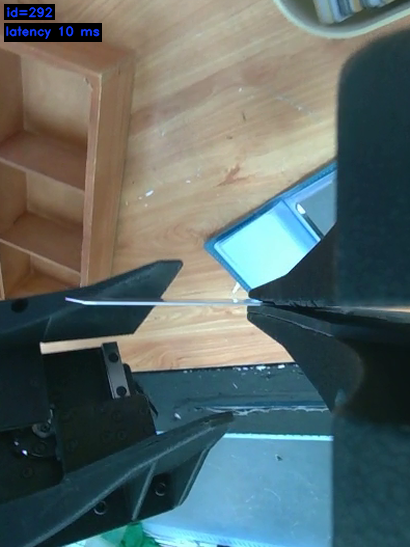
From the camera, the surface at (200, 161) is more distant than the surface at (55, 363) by 9.6 cm.
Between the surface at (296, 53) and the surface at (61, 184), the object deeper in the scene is the surface at (61, 184).
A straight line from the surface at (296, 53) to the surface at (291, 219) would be 10.9 cm long.
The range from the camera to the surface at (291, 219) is 32.6 cm.
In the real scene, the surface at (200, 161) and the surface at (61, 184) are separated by 10.3 cm, point to point.
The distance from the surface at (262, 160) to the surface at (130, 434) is 20.1 cm.
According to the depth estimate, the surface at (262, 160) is 31.6 cm from the camera.
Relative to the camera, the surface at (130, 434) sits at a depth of 22.4 cm.
